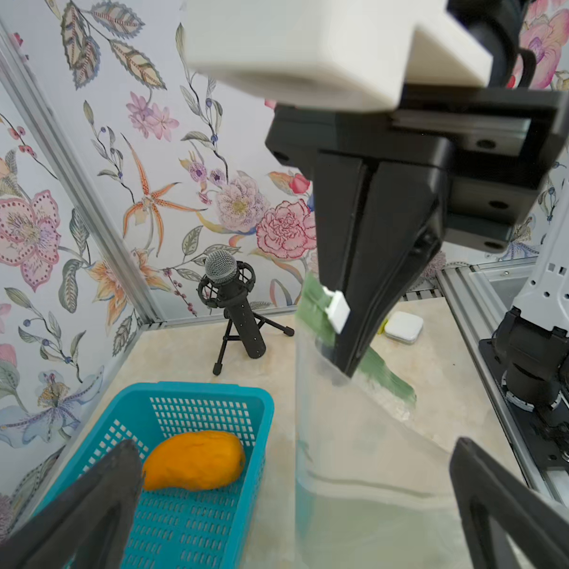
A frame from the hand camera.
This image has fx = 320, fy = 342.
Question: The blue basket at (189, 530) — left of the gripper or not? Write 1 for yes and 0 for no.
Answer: 1

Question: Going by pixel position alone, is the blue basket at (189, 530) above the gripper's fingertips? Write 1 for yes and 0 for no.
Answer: 0.

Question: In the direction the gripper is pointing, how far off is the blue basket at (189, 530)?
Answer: About 6.7 in.

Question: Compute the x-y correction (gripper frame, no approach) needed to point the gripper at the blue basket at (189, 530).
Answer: Left: 5.6 in / down: 14.9 in.

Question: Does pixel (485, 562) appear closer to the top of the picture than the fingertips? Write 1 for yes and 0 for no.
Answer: 0.

